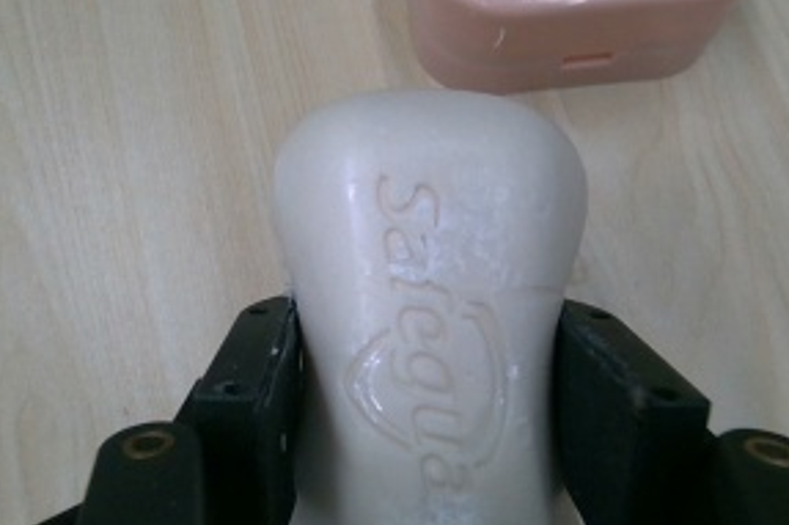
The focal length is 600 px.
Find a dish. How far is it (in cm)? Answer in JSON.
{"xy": [578, 31], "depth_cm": 14.4}
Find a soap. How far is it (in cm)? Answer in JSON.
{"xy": [427, 366], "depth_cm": 7.1}
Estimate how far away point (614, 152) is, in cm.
16.5
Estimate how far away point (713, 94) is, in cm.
16.9
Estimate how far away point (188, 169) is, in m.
0.167
